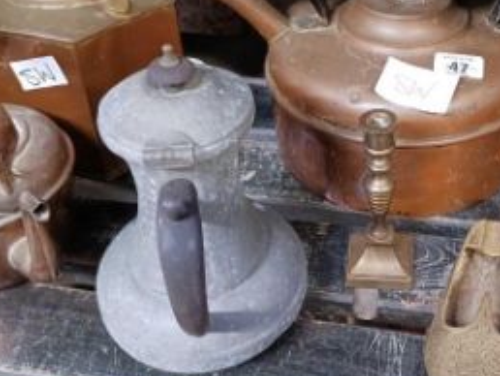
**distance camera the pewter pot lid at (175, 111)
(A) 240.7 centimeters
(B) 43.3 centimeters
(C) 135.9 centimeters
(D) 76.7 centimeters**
(D) 76.7 centimeters

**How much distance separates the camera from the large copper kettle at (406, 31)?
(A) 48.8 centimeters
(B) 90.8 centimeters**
(B) 90.8 centimeters

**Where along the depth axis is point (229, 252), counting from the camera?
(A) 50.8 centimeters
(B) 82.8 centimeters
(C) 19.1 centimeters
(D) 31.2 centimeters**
(B) 82.8 centimeters

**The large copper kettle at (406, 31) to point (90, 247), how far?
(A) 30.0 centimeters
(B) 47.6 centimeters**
(A) 30.0 centimeters

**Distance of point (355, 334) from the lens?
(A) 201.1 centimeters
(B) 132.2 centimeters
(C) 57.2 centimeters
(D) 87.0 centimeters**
(D) 87.0 centimeters

